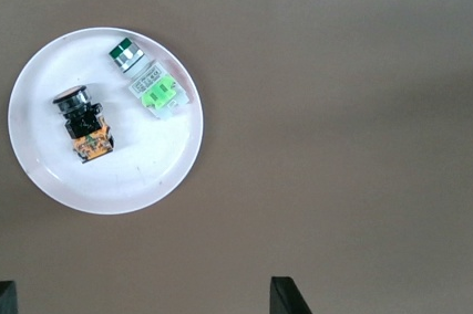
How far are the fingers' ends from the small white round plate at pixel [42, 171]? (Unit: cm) 29.2 cm.
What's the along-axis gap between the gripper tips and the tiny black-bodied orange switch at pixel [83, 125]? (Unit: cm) 23.6 cm.
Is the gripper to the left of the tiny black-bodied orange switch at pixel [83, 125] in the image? No.
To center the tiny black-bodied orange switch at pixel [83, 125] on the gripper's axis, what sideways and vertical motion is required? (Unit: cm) 7.2 cm left / 4.3 cm up.
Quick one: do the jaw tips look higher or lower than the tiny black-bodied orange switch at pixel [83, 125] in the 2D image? Lower.
